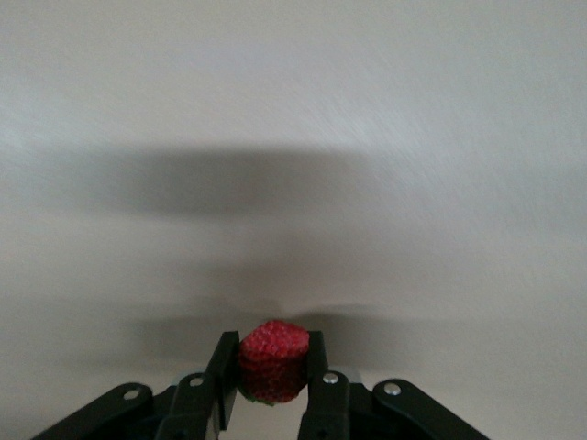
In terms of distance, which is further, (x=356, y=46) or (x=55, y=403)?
(x=55, y=403)

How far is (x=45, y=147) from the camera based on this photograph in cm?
14.9

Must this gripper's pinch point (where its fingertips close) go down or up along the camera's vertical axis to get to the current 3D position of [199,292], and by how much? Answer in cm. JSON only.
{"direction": "up", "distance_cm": 2.8}

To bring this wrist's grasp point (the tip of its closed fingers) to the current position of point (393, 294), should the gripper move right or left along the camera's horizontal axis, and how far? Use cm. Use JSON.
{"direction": "right", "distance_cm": 5.3}

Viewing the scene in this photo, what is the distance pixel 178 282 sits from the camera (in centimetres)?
15.8

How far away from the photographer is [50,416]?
0.172 metres

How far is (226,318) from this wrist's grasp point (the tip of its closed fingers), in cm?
2.6

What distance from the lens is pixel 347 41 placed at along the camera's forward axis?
0.446ft

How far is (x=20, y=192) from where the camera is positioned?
0.499ft

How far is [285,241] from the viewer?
15.2 cm

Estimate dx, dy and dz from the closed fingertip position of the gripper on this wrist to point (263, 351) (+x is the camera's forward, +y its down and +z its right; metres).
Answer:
(-0.027, -0.009, -0.002)

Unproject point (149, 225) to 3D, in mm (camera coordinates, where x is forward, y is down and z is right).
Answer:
(154, 2, -63)

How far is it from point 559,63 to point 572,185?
0.156 ft

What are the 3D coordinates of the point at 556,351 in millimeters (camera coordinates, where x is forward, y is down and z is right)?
(155, 57, 115)

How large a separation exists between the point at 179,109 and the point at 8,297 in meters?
0.118

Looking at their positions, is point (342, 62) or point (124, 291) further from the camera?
point (124, 291)

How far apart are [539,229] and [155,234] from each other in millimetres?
162

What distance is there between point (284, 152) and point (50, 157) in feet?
0.328

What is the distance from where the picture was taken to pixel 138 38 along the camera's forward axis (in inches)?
5.50

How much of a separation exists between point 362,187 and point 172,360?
118 mm

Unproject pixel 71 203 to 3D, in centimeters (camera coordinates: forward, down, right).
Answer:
(15.3, -0.8, -9.7)

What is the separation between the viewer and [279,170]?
0.147 meters

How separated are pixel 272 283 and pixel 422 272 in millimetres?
65

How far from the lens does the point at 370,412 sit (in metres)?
0.107
